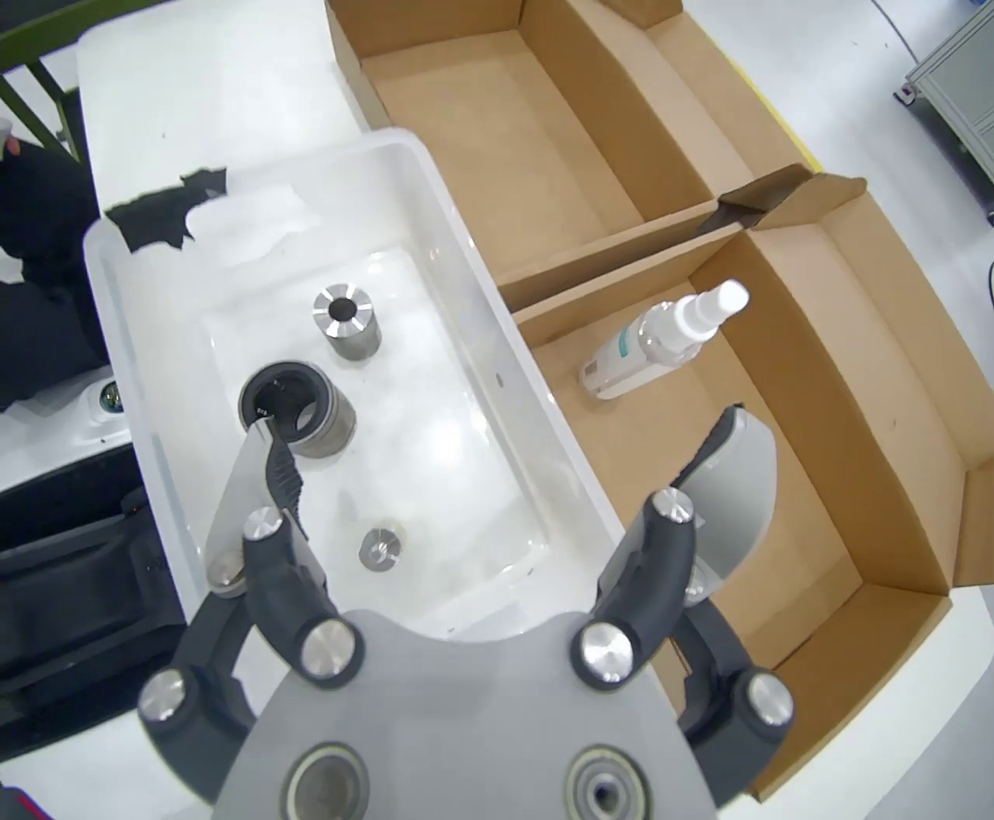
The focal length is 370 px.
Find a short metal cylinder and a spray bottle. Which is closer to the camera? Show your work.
Short metal cylinder: at (343, 308), depth ~ 24.4 cm
Spray bottle: at (668, 334), depth ~ 19.7 cm
Depths: 19.7 < 24.4
Answer: spray bottle
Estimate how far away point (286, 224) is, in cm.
24.3
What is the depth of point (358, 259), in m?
0.30
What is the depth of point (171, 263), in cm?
22.6
